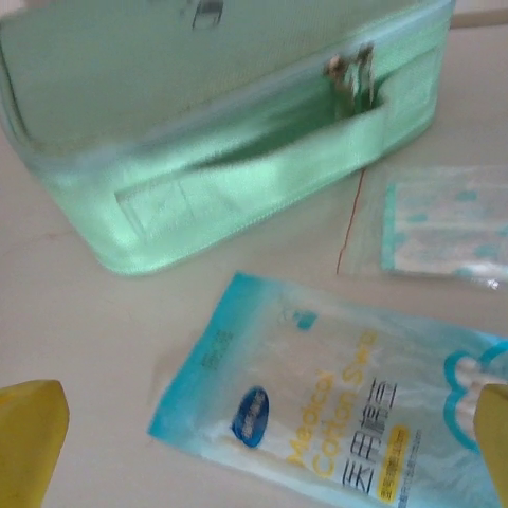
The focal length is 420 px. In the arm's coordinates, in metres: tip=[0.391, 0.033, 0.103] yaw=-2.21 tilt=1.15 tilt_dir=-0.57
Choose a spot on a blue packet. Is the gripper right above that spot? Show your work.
Blue packet: pixel (354, 406)
Going straight down, the gripper lands at: (303, 475)
Offset right in the picture ≈ 0.022 m
Offset up in the picture ≈ 0.024 m
Picture right, in the arm's axes = (cos(yaw), sin(yaw)) = (cos(-2.21), sin(-2.21)) = (-0.597, -0.803)
Picture up, in the arm's axes = (-sin(yaw), cos(yaw)) = (0.803, -0.597)
Move = offset right * picture right + offset up * picture up = 0.022 * (-0.597, -0.803) + 0.024 * (0.803, -0.597) = (0.006, -0.032) m
Target = tip + move = (0.391, 0.033) + (0.006, -0.032) = (0.397, 0.001) m
Distance to move = sqrt(0.006^2 + (-0.032)^2) = 0.033 m
Lined up (within 0.02 m)? 0.033 >= 0.02, so no
